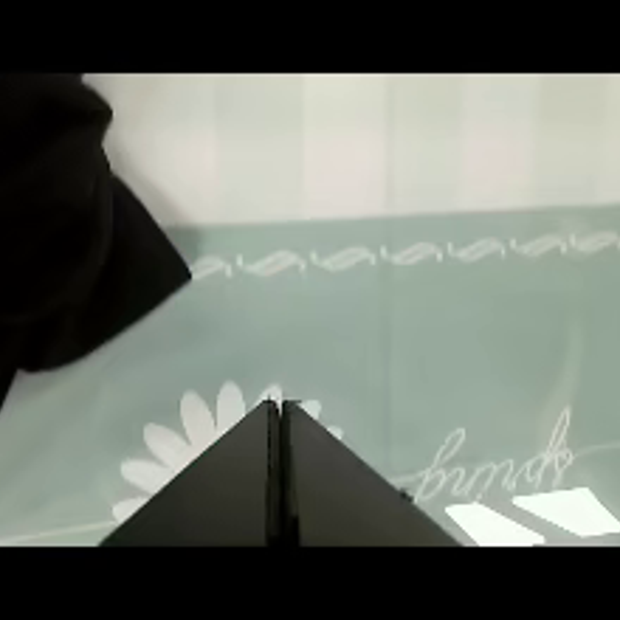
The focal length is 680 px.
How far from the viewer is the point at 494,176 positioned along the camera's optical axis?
0.334m

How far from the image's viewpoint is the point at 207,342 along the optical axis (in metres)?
0.310

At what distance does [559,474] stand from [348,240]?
0.608ft

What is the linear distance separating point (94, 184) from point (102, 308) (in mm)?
53

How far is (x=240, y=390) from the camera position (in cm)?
31.9

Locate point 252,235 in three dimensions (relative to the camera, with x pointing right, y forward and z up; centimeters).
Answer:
(-2.6, 30.6, 3.4)

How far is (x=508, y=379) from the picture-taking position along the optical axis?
360 mm

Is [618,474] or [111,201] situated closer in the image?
[111,201]

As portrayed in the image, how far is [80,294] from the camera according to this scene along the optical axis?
281 millimetres

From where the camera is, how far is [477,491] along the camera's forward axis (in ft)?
1.210

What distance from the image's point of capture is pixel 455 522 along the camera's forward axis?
0.369 meters

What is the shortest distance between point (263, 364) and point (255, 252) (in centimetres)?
5.4

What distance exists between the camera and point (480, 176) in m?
0.332

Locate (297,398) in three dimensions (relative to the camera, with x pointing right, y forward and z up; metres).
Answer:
(-0.006, 0.328, -0.043)

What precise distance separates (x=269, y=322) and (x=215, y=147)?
83mm

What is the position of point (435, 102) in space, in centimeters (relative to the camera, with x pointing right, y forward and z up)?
(5.8, 31.7, 9.6)

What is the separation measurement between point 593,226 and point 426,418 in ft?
0.432

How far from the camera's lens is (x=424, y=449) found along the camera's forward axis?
354 mm

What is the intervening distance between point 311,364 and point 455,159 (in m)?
0.120
